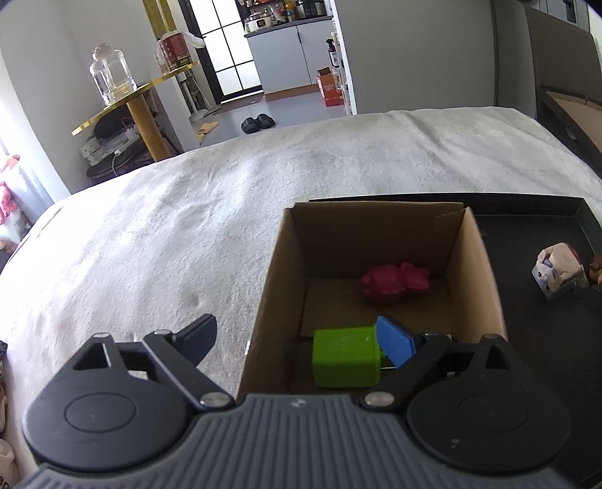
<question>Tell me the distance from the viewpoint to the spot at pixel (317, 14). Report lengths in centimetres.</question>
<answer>about 187 centimetres</answer>
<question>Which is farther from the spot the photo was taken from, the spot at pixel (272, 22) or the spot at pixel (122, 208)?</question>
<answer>the spot at pixel (272, 22)</answer>
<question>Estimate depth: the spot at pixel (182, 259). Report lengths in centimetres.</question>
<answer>about 37 centimetres</answer>
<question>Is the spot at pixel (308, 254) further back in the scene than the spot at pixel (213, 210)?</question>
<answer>no</answer>
